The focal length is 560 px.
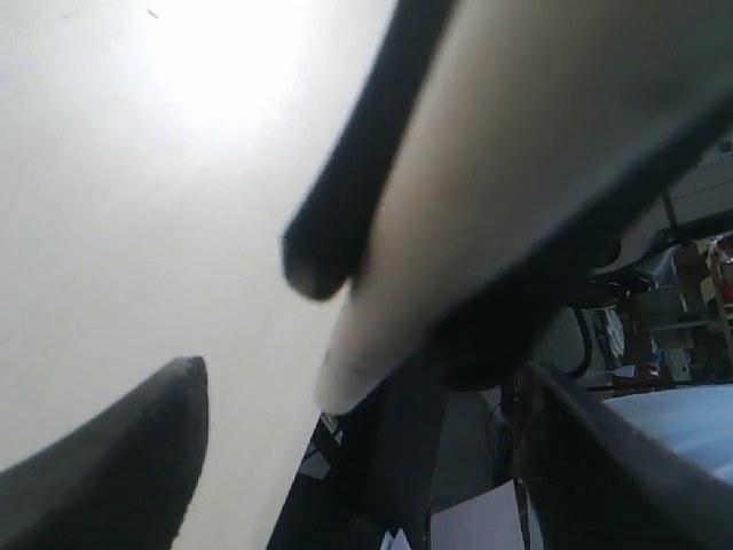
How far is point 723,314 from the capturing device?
4.09 m

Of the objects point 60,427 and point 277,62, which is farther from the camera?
point 277,62

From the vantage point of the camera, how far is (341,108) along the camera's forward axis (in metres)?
0.46

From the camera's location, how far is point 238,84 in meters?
0.36

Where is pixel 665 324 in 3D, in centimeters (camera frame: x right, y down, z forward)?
(225.7, 56.7, 426.5)

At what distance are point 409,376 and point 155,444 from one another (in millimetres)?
399

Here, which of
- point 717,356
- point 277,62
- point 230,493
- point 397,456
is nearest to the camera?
point 230,493

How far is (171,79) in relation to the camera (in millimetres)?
310

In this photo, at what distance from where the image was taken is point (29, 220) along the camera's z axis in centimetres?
22.9

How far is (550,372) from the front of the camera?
11.1 cm

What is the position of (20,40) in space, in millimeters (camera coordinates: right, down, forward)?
(-146, -88, 241)

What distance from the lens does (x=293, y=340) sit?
1.157 feet

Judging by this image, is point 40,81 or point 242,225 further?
point 242,225

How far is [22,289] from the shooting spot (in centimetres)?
22.1

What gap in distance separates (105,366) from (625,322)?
4667mm

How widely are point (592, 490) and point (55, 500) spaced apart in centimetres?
7.4

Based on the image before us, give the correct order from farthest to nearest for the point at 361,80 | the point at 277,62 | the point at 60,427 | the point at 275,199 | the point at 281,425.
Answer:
the point at 361,80
the point at 277,62
the point at 275,199
the point at 281,425
the point at 60,427

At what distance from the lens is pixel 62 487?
0.07 meters

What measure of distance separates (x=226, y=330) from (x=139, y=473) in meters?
0.23

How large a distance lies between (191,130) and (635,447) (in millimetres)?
285

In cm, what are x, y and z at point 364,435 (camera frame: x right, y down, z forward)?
(0.0, 13.6, 41.3)

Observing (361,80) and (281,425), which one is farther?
(361,80)

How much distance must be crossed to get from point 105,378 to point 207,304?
2.67 inches
